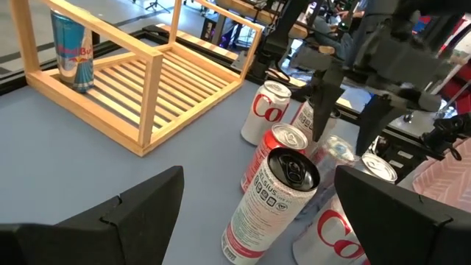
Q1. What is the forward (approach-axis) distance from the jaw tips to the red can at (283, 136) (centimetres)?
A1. 20.2 centimetres.

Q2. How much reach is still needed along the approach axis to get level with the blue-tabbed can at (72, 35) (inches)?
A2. 11.0 inches.

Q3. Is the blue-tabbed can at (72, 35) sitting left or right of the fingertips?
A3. Left.

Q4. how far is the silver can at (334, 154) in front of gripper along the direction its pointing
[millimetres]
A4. 192 millimetres.

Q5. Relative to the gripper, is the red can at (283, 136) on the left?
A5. No.

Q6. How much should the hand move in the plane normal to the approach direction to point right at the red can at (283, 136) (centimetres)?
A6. Right: 5.0 centimetres, down: 5.5 centimetres.

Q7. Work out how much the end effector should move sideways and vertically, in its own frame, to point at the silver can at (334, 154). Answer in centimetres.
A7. Right: 11.8 centimetres, down: 7.7 centimetres.

